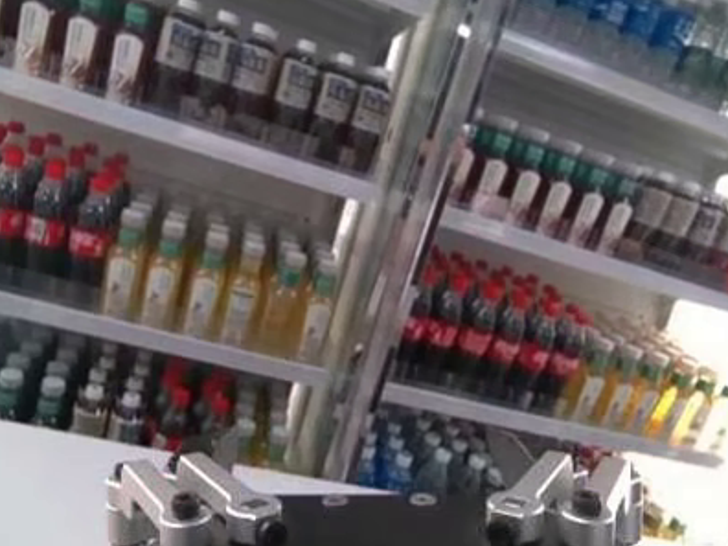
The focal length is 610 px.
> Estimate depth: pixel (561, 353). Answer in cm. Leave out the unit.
127.3
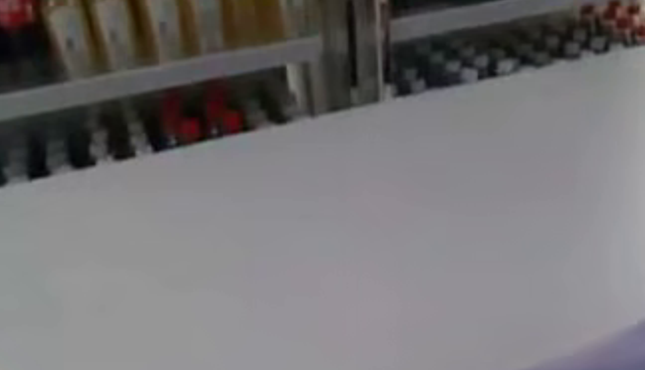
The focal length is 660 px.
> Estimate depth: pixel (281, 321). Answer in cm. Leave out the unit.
38.4
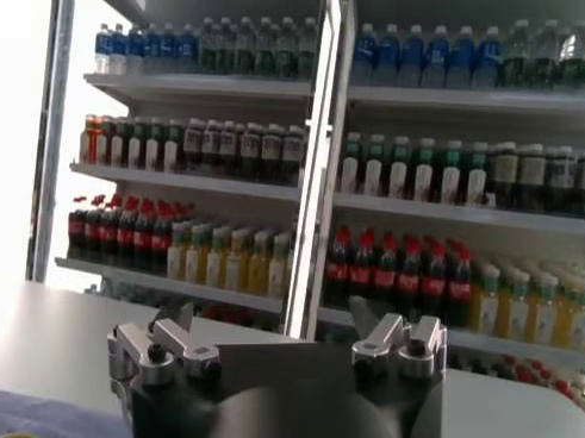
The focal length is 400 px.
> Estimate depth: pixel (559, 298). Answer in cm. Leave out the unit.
111.1
